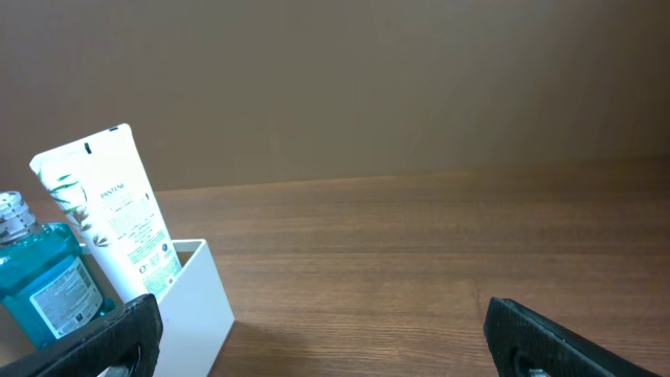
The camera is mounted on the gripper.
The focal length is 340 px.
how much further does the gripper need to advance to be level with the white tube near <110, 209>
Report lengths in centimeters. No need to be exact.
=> Approx. 14 centimeters
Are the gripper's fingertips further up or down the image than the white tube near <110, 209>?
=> Down
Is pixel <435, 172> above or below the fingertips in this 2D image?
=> Above
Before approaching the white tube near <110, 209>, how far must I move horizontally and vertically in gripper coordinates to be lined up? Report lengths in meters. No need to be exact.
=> 0.16 meters left; 0.05 meters down
